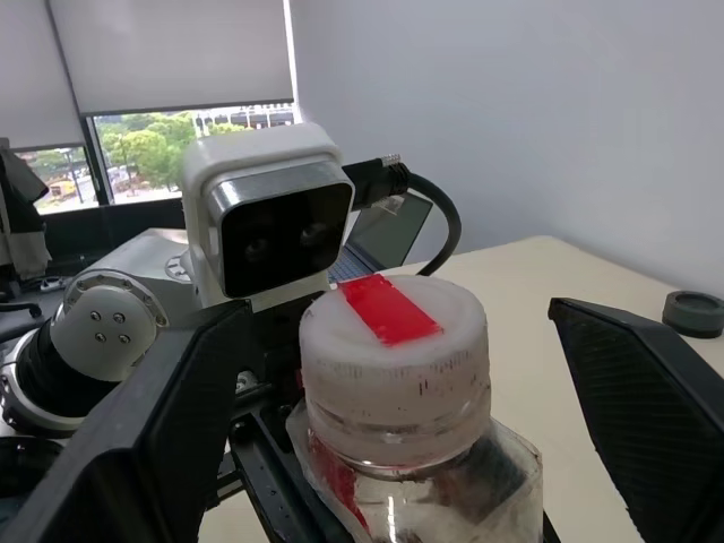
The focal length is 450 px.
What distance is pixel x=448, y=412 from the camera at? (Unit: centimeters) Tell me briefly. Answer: Depth: 8.3 cm.
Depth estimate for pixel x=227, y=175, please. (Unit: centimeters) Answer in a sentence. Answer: Its depth is about 11.6 cm.
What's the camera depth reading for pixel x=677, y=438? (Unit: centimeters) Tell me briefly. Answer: Roughly 6.4 cm from the viewpoint.
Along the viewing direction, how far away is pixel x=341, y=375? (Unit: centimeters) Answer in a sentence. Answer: It's about 8.2 cm away.
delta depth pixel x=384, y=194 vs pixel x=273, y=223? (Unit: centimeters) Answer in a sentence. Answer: I'd say 3.1 cm.
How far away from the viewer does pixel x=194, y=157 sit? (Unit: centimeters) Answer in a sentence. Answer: It's roughly 12.1 cm from the lens.
